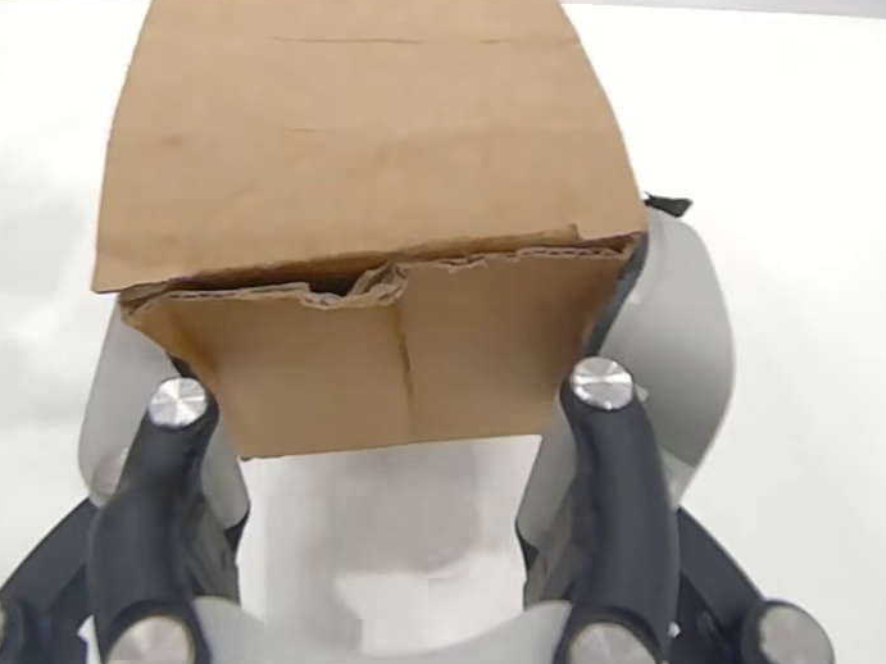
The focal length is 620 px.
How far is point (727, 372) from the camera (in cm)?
8.9
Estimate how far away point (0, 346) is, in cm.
24.1
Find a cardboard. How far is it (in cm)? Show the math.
Location: (373, 207)
Endpoints: (99, 229), (634, 180)
Size in the image = sqrt((634 - 99)**2 + (229 - 180)**2) = 537 px
Physical size ~ 8.3 cm
Distance from the camera = focal length * physical size / size in the image = 620 * 8.3 / 537 = 9.6 cm
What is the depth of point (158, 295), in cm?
9.3
